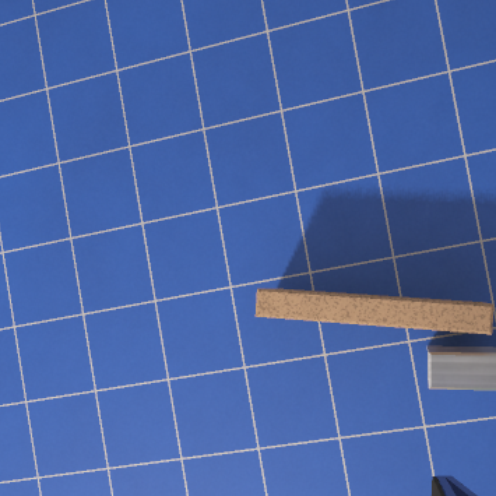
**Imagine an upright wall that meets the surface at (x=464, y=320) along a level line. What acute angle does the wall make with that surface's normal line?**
0 degrees

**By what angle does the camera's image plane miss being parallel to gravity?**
77 degrees

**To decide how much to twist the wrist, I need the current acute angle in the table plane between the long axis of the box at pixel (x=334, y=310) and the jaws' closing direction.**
5 degrees

